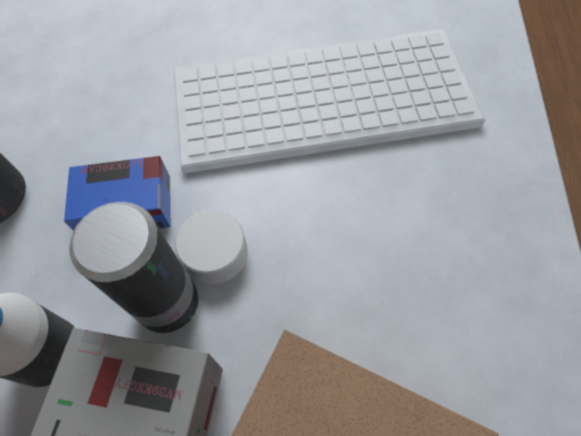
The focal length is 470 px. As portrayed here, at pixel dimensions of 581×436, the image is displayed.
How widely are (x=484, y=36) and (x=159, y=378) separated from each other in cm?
48.9

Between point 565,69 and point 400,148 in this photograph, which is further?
point 565,69

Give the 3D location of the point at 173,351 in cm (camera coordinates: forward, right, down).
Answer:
(32.0, -7.9, 9.0)

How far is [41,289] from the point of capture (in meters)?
0.412

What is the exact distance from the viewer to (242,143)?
0.456 meters

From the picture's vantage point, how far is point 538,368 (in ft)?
1.215

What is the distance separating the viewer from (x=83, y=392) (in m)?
0.310

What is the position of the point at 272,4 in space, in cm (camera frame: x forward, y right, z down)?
(56.9, -2.1, -25.6)

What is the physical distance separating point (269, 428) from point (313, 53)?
373 mm

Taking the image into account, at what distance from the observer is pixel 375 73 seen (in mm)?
492

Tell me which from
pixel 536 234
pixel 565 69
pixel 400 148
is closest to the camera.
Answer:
pixel 536 234

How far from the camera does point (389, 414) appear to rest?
315mm

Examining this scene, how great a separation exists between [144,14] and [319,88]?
246mm

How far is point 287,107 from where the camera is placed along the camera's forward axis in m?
0.475

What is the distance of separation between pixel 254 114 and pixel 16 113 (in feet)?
0.843

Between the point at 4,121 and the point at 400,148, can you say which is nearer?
the point at 400,148

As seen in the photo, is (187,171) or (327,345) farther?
(187,171)

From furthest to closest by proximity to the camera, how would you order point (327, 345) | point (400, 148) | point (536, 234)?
1. point (400, 148)
2. point (536, 234)
3. point (327, 345)

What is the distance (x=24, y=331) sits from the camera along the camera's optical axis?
1.007ft

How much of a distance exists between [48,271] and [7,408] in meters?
0.113

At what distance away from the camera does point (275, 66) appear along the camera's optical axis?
500 millimetres

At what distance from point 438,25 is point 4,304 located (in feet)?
1.671

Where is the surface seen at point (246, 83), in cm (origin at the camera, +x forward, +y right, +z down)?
(49.1, -4.6, -14.0)
